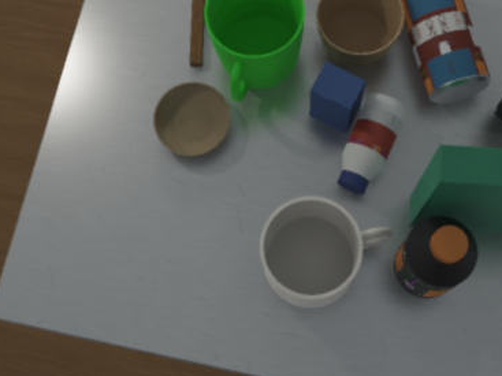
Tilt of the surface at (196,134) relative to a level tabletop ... 1°
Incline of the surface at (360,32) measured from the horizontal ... 0°
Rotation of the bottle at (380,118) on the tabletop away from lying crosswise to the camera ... 65°
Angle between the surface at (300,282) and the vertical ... 90°
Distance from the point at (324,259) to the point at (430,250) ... 15 cm
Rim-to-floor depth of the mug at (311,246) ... 9 cm
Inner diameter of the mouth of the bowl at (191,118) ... 8 cm
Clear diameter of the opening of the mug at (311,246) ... 9 cm
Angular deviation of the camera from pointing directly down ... 13°
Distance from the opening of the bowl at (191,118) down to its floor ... 2 cm
